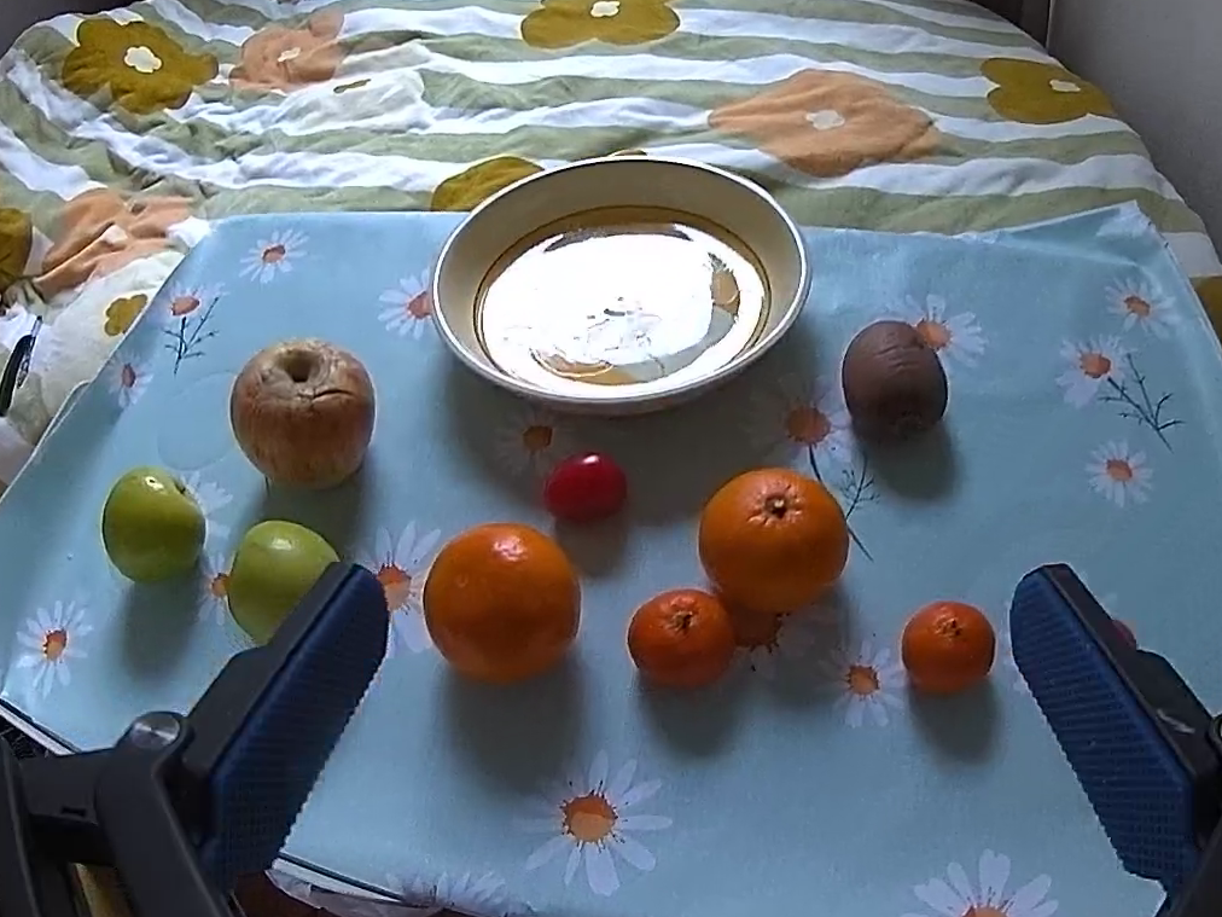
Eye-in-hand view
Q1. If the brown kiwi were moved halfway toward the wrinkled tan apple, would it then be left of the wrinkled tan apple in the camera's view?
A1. no

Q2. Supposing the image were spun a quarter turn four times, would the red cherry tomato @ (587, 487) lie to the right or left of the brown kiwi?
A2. left

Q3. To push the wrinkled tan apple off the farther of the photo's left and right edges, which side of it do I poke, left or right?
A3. left

